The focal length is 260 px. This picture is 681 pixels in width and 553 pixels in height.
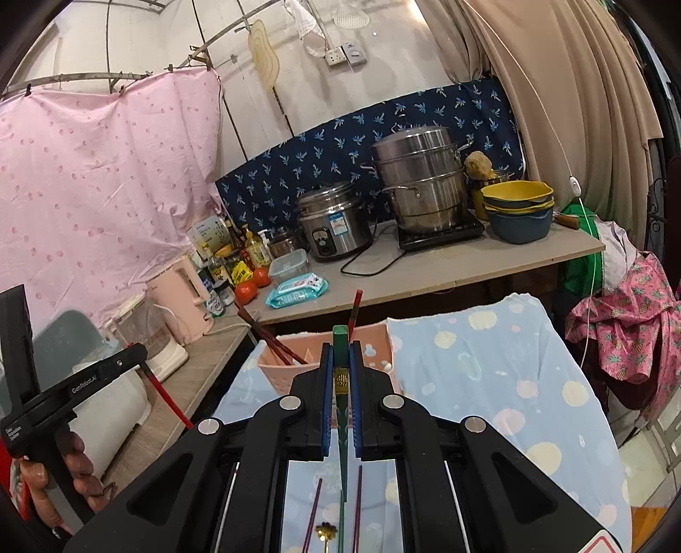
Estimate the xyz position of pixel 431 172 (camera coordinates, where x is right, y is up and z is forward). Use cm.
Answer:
(25.5, 32.5, 67.6)

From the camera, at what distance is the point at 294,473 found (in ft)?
1.034

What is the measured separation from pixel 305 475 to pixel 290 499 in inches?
1.79

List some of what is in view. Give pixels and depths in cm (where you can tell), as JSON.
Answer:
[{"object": "green chopstick", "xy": [341, 424]}, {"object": "pink basket", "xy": [375, 340], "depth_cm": 36.5}]

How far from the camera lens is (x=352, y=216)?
0.915 m

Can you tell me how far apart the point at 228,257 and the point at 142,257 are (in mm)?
383

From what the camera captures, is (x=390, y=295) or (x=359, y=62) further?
(x=359, y=62)

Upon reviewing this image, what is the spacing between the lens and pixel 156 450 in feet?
1.127

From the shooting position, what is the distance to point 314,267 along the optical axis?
0.992 m

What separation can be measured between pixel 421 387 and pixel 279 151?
1.101 metres

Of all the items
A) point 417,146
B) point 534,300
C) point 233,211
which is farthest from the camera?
point 233,211

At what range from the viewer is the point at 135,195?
2.397ft

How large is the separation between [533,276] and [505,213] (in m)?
0.233

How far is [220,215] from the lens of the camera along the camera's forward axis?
1.271m

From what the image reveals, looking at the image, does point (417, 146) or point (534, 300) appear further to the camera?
point (417, 146)

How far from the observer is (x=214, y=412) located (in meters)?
0.479

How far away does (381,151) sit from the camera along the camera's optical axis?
72.2cm

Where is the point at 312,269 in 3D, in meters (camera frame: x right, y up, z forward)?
(-0.113, 0.062, 0.977)
